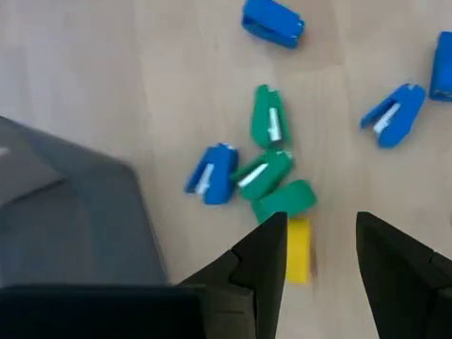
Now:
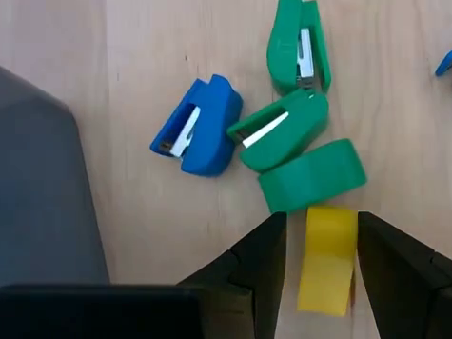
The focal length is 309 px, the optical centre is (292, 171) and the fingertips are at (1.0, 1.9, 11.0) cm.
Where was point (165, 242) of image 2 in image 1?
[198, 249]
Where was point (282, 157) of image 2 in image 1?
[264, 191]
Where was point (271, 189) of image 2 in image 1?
[259, 211]
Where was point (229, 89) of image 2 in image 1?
[229, 150]
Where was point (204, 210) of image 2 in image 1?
[221, 229]
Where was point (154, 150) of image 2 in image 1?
[186, 191]
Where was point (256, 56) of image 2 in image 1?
[245, 123]
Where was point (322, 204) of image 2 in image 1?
[294, 218]
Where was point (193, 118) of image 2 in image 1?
[209, 170]
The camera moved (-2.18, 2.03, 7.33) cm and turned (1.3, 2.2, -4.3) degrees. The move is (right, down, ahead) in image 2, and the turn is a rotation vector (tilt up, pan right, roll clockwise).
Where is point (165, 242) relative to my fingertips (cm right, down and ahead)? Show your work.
Same point in image 1: (198, 249)
Lens distortion: small
Without the rotation = (198, 249) rotated by (-1.3, -2.2, 4.3) degrees = (178, 250)
Parallax in x = 178 − 165 = 13 px
Pixels from centre = 178 − 292 = -114 px
Depth = (focal length × move right − pixels from centre × move ahead) ÷ parallax = (309 × (-2.18) − (-114) × 7.33) ÷ 13 = (-673.62 − (-835.62)) ÷ 13 = 162 ÷ 13 = 12.5 cm
Right of the camera = (x − centre x) × depth ÷ focal length = (165 − 292) × 12.5 ÷ 309 = -5.1 cm
Down from the camera = (y − centre y) × depth ÷ focal length = (242 − 171) × 12.5 ÷ 309 = 2.9 cm
Offset = (right, down, depth) − fingertips = (-5.1, 2.9, 12.5) − (1.0, 1.9, 11.0) = (-6.1, 1.0, 1.5) cm
Between the fingers? no
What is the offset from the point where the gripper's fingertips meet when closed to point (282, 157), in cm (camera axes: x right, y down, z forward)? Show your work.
Same point in image 1: (264, 191)
Lens distortion: small
Without the rotation = (264, 191) rotated by (-1.3, -2.2, 4.3) degrees = (250, 196)
Parallax in y = 196 − 157 = 39 px
Pixels from centre = 196 − 171 = 25 px
Depth = (focal length × move down − pixels from centre × move ahead) ÷ parallax = (309 × 2.03 − 25 × 7.33) ÷ 39 = (627.27 − 183.25) ÷ 39 = 444.02 ÷ 39 = 11.4 cm
Right of the camera = (x − centre x) × depth ÷ focal length = (282 − 292) × 11.4 ÷ 309 = -0.4 cm
Down from the camera = (y − centre y) × depth ÷ focal length = (157 − 171) × 11.4 ÷ 309 = -0.5 cm
Offset = (right, down, depth) − fingertips = (-0.4, -0.5, 11.4) − (1.0, 1.9, 11.0) = (-1.4, -2.4, 0.4) cm
Between the fingers? no
